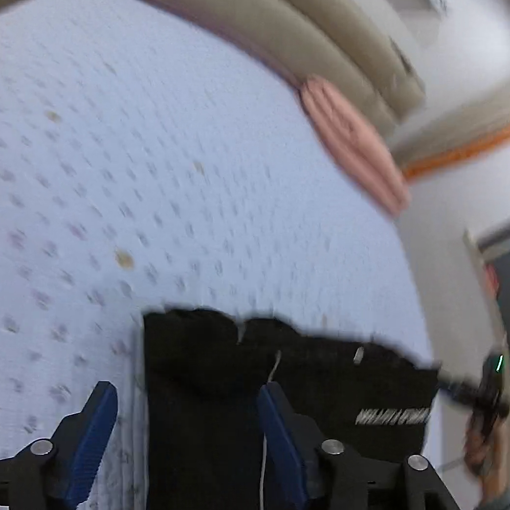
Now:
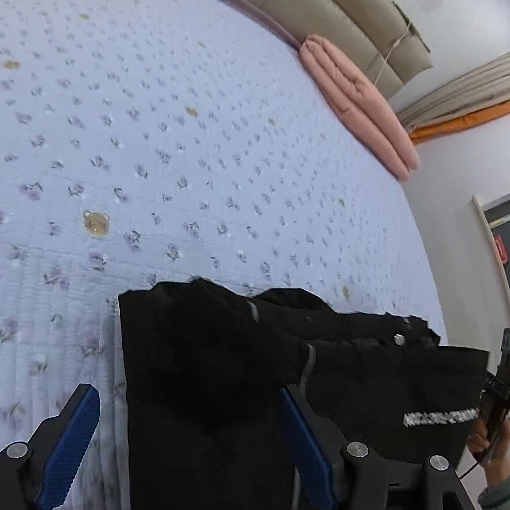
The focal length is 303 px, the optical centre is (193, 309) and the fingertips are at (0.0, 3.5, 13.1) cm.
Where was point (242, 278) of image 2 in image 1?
[234, 308]
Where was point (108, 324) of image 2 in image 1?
[133, 339]
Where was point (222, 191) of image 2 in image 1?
[221, 235]
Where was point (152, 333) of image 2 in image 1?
[166, 342]
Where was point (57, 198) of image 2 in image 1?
[96, 238]
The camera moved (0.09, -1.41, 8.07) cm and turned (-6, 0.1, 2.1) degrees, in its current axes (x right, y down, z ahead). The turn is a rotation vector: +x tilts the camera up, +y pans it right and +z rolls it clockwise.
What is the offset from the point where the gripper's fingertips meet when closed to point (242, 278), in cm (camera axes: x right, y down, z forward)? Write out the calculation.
In image 1: (234, 308)
Lens distortion: small
With the camera's turn undone = (234, 308) rotated by (6, -0.1, -2.1) degrees = (233, 275)
Disparity in x = 233 - 242 = -9 px, too small to triangulate
Depth by eye ~ 28.6 cm
Right of the camera = (x - centre x) * depth / focal length = (242 - 193) * 28.6 / 303 = 4.6 cm
Down from the camera = (y - centre y) * depth / focal length = (278 - 309) * 28.6 / 303 = -2.9 cm
Offset = (right, down, depth) - fingertips = (4.6, -2.9, 28.6) - (0.0, 3.5, 13.1) = (4.6, -6.4, 15.5) cm
Would closing now pinch that exact spot? no
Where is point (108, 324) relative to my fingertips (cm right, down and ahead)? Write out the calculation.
In image 1: (133, 339)
Lens distortion: small
With the camera's turn undone = (133, 339) rotated by (6, -0.1, -2.1) degrees = (133, 309)
Disparity in x = 133 - 108 = 25 px
Pixels from centre = 133 - 193 = -60 px
Depth = (focal length * move right - pixels from centre * move ahead) / disparity = (303 * 0.09 - (-60) * 8.07) / 25 = (27.27 - (-484.2)) / 25 = 511.47 / 25 = 20.5 cm
Right of the camera ~ -5.9 cm
Down from the camera ~ 1.1 cm
Offset = (right, down, depth) - fingertips = (-5.9, 1.1, 20.5) - (0.0, 3.5, 13.1) = (-5.9, -2.4, 7.4) cm
Would closing now pinch that exact spot? no
